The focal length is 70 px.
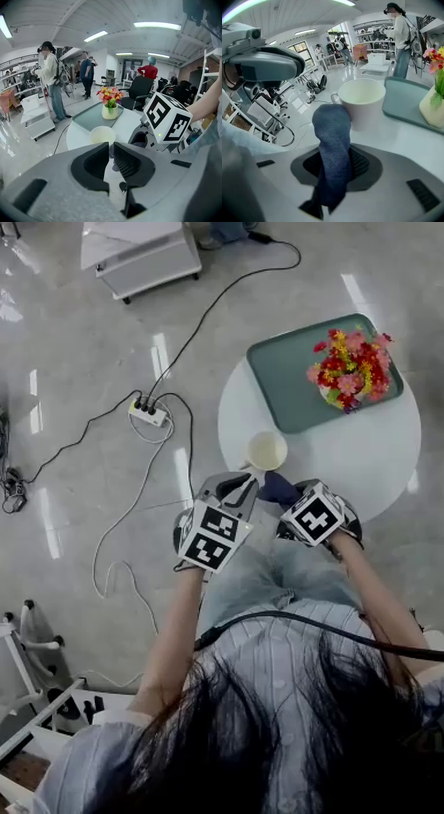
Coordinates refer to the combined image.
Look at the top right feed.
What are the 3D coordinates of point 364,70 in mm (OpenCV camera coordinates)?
(562, -752, 1002)

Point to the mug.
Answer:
(362,102)

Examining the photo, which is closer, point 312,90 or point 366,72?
point 366,72

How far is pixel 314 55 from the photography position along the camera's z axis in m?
3.784

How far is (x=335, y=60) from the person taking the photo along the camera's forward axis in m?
2.736

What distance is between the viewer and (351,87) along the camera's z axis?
0.424 feet

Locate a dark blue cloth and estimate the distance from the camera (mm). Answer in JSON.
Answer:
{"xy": [332, 143], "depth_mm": 67}

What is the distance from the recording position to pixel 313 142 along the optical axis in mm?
883

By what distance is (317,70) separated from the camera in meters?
3.705

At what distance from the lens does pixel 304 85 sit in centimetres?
249.2

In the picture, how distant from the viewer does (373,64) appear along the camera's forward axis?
39.24 inches

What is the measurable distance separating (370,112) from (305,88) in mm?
2589

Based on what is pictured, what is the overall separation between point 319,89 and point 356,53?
228.0 centimetres

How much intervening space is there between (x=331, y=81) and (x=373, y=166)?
7.138 feet

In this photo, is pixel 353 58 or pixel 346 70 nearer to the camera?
pixel 346 70

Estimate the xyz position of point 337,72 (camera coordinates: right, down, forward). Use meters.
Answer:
(0.158, -1.562, 2.418)

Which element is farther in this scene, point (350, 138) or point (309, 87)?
point (309, 87)

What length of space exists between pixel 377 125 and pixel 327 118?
126mm

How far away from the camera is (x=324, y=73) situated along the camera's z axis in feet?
9.298
